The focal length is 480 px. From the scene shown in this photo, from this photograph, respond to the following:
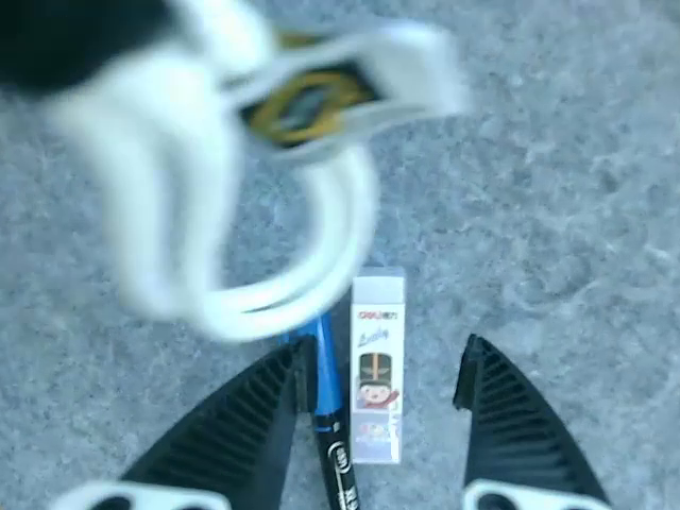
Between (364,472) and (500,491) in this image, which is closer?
(500,491)

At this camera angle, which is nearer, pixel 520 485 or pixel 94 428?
pixel 520 485

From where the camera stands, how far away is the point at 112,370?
16.4cm

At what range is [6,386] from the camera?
6.57 inches

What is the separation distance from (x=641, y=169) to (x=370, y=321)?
97 mm

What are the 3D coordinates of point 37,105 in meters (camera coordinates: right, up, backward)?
(-0.100, 0.047, -0.152)

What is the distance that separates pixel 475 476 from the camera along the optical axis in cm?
8.1

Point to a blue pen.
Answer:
[324,393]

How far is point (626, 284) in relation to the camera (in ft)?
0.508

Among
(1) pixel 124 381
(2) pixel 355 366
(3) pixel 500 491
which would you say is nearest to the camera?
(3) pixel 500 491

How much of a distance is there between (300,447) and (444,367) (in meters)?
0.057

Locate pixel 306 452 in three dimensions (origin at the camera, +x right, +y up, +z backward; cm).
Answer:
(-1.6, -6.8, -16.6)

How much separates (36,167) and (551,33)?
0.167 m

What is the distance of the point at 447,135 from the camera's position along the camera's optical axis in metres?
0.149

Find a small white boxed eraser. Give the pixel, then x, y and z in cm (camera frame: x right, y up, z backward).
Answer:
[377,383], at (0.7, -3.8, -14.1)

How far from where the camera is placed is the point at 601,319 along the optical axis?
6.16 inches

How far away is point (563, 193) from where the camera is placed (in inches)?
5.95

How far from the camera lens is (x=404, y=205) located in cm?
15.3

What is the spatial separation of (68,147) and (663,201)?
0.189 meters
